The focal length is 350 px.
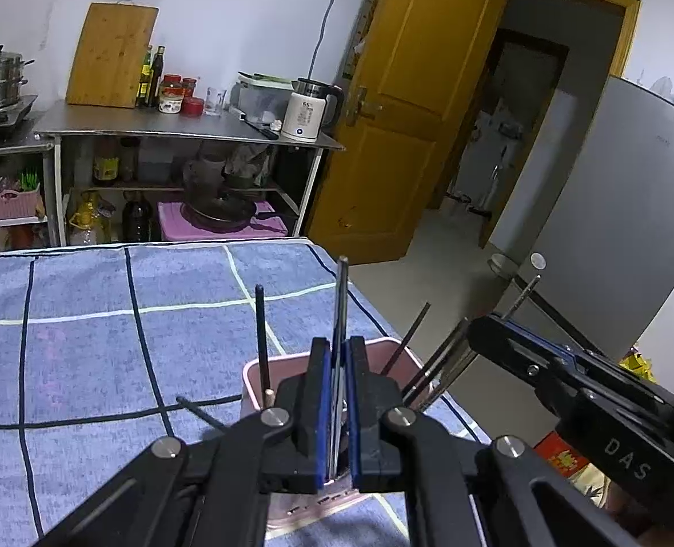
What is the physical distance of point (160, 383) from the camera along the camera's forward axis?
13.15 inches

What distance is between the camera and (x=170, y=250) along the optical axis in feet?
1.67

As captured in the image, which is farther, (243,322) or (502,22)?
(502,22)

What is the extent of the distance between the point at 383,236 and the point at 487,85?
7.428ft

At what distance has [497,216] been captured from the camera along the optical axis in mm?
2878

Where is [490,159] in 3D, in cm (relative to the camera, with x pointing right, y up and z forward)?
(174.6, 127.8, 358.2)

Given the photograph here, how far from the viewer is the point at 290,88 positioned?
1.30m

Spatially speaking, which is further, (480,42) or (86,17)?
(480,42)

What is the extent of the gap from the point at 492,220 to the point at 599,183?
2243 millimetres

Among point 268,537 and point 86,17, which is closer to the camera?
point 268,537

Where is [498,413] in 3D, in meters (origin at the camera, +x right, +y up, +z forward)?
(0.629, -0.554, 1.200)

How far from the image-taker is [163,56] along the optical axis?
113.3 centimetres

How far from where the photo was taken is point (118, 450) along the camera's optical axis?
10.11 inches

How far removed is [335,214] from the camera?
1.73 metres

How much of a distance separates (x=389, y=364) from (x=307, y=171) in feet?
4.35

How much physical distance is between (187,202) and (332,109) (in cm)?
70.1

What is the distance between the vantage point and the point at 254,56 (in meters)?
1.35

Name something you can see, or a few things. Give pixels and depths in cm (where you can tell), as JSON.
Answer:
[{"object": "steel shelf", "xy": [180, 132], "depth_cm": 101.8}, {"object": "open orange door", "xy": [409, 92], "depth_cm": 148.8}, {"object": "kettle", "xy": [306, 115], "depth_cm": 120.8}, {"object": "grey fridge", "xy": [626, 206], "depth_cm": 75.2}, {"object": "blue checked tablecloth", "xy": [55, 350], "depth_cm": 30.6}, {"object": "pink utensil holder", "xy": [255, 381]}]
